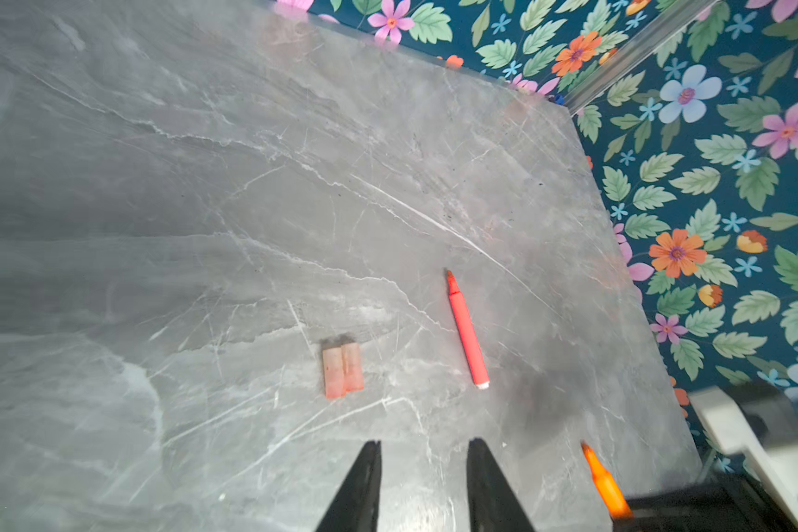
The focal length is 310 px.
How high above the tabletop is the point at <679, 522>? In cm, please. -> It's 14.4cm up.
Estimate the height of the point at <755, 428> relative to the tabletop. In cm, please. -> It's 19.9cm up.
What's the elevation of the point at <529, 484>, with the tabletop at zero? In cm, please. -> It's 0.0cm up.
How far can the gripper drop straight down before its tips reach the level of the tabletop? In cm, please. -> The tips are 17.8cm up.
